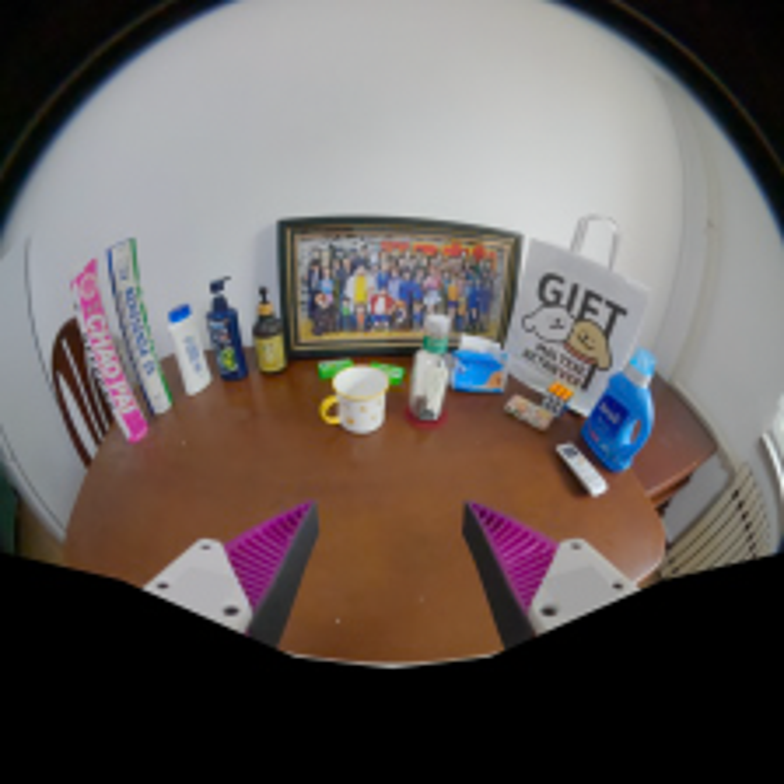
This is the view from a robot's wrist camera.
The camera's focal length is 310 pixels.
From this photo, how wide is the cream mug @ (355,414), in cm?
~10.0 centimetres
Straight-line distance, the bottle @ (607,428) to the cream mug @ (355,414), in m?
~0.489 metres
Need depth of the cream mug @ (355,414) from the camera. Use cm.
~51.4 centimetres
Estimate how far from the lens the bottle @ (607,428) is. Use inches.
~19.4 inches
